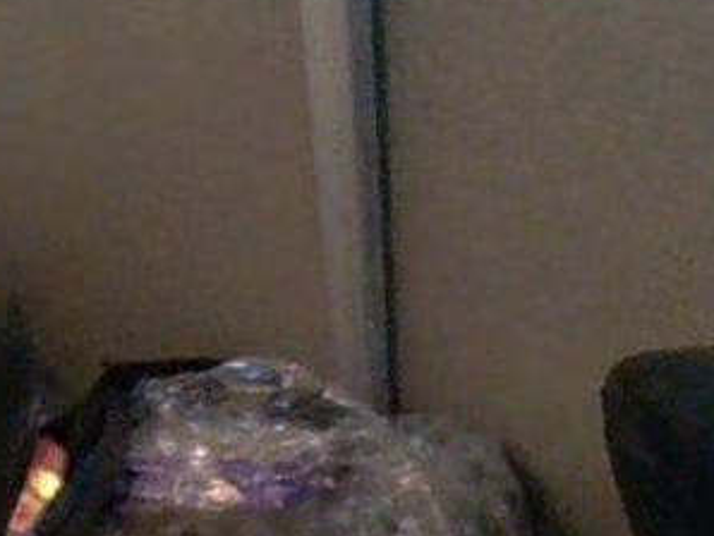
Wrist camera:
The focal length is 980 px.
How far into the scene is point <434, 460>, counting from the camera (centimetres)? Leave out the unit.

55

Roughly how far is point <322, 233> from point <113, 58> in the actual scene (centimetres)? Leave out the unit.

18

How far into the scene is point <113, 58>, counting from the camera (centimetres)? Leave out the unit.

63

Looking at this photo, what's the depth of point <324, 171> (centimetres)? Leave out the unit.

57

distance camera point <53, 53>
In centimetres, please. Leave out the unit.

67

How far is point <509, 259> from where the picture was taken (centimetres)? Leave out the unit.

57

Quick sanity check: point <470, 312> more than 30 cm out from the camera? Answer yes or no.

Yes.

